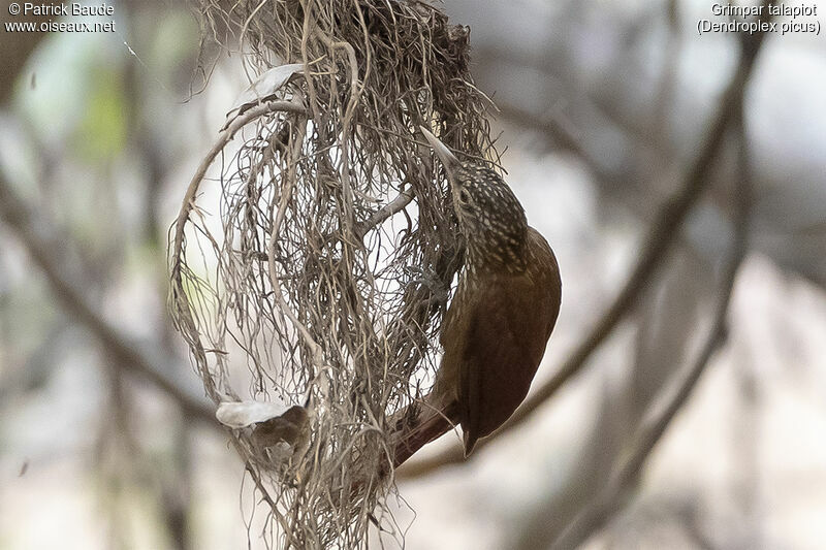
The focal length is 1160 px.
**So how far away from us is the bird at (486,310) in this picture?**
50.0 centimetres

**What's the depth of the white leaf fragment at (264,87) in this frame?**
46.7 centimetres

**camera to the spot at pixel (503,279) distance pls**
50.1 centimetres

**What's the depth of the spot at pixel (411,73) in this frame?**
51.6 centimetres

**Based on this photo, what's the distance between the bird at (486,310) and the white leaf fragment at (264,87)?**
13.3 centimetres

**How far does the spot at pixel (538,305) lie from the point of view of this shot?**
51.2 centimetres

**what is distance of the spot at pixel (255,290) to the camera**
48.5 centimetres

